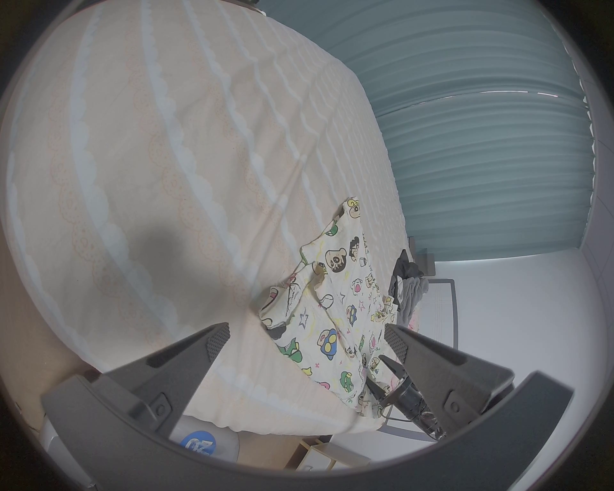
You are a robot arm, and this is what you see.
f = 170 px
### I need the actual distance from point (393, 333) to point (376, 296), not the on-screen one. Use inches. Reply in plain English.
My estimate is 16.3 inches.

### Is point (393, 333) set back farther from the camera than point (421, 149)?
nope

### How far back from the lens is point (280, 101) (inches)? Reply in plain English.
I'd estimate 8.1 inches.

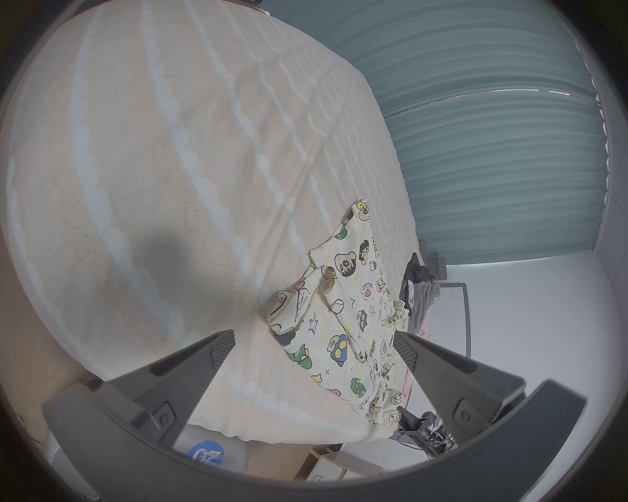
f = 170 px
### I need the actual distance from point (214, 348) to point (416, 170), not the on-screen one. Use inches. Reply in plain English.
My estimate is 65.3 inches.

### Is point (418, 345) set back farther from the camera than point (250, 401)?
nope

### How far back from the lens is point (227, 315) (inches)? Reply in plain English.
I'd estimate 5.0 inches.

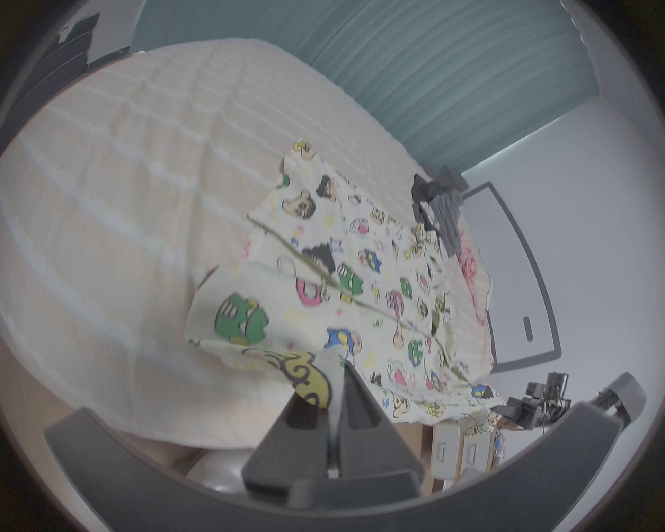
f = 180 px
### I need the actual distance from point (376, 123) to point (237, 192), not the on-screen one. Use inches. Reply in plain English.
My estimate is 45.4 inches.

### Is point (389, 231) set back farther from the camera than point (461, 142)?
nope

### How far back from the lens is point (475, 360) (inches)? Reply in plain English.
I'd estimate 22.1 inches.

